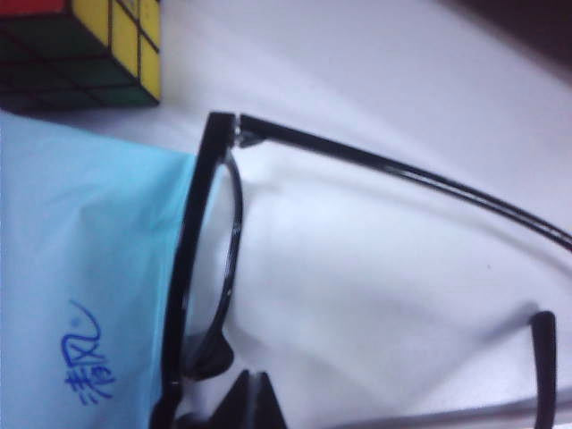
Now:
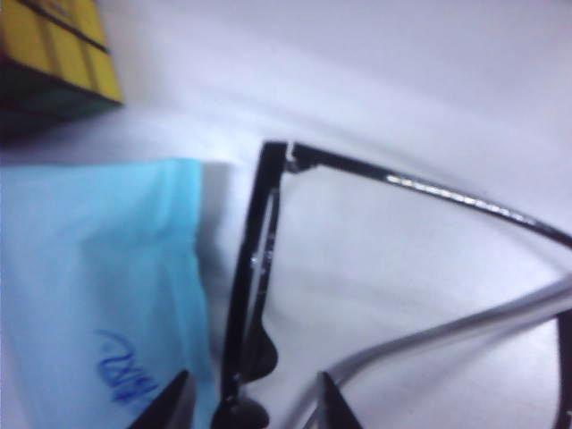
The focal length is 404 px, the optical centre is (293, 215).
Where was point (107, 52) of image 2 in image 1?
[158, 51]
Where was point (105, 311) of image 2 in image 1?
[85, 285]
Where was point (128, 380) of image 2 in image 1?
[86, 364]
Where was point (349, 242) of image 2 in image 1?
[345, 282]
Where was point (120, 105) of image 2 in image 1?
[156, 103]
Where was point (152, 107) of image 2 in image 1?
[185, 110]
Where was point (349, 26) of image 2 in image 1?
[387, 79]
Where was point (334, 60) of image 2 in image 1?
[367, 105]
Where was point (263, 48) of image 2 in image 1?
[302, 80]
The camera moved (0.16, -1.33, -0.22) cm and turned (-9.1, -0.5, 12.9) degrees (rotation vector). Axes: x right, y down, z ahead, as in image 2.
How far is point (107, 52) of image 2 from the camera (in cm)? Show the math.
Match in image 1: (158, 51)
Lens distortion: small
Corrected for the turn = (158, 51) rotated by (9.1, 0.5, -12.9) degrees = (109, 10)
Shift in y = 10 - 52 = -42 px
Pixels from centre = 10 - 215 = -205 px
Depth = (focal length * move down - pixels from centre * move ahead) / shift = (404 * (-1.33) - (-205) * (-0.22)) / (-42) = (-537.32 - 45.1) / (-42) = -582.42 / (-42) = 13.9 cm
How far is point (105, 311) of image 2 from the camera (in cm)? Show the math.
Match in image 1: (85, 285)
Lens distortion: small
Corrected for the turn = (85, 285) rotated by (9.1, 0.5, -12.9) degrees = (107, 263)
Shift in y = 263 - 311 = -48 px
Pixels from centre = 263 - 215 = 48 px
Depth = (focal length * move down - pixels from centre * move ahead) / shift = (404 * (-1.33) - 48 * (-0.22)) / (-48) = (-537.32 - (-10.56)) / (-48) = -526.76 / (-48) = 11.0 cm
